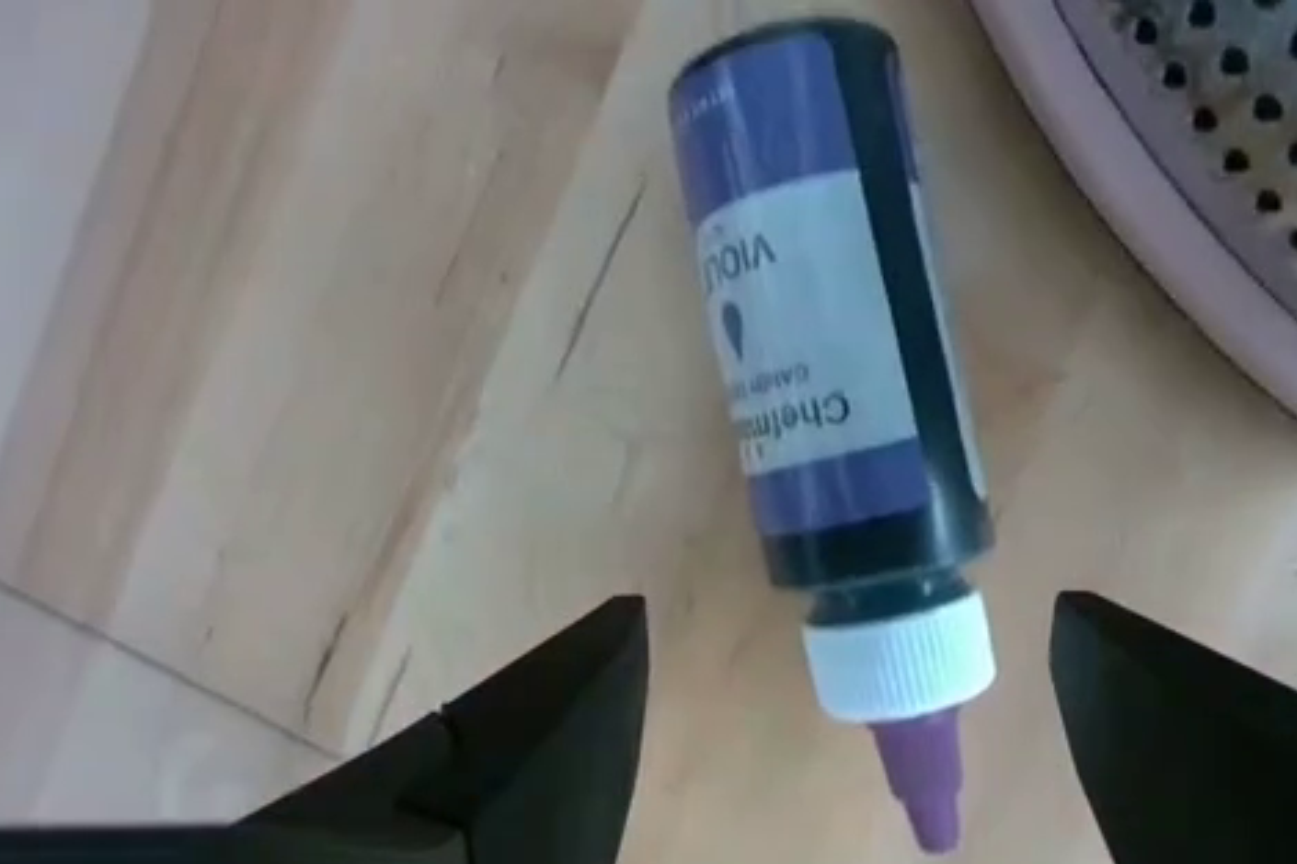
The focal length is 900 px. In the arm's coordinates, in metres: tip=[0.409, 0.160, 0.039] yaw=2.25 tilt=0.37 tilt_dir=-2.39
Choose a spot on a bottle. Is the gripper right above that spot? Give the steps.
Bottle: at (798, 169)
Going straight down, the gripper lands at: (864, 627)
Gap right in the image ~ -0.009 m
Gap up in the image ~ 0.061 m
Image right, in the arm's axes = (cos(yaw), sin(yaw)) = (cos(2.25), sin(2.25)) = (-0.628, 0.778)
Image up, in the arm's axes = (-sin(yaw), cos(yaw)) = (-0.778, -0.628)
Move = gap right * image right + gap up * image up = -0.009 * (-0.628, 0.778) + 0.061 * (-0.778, -0.628) = (-0.042, -0.045) m
New position = tip + move = (0.409, 0.160) + (-0.042, -0.045) = (0.367, 0.115) m
Length of the move = sqrt((-0.042)**2 + (-0.045)**2) = 0.062 m
Lined up (within 0.02 m)? 0.062 >= 0.02, so no
